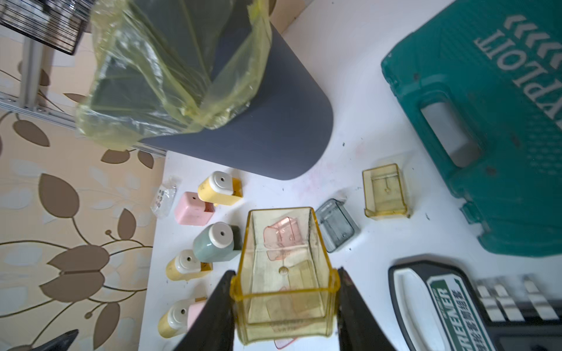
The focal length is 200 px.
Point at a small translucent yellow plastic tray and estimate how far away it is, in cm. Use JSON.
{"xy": [291, 305], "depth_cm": 8.6}
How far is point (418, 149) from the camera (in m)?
0.255
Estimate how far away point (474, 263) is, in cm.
19.8
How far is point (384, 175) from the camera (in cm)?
26.5
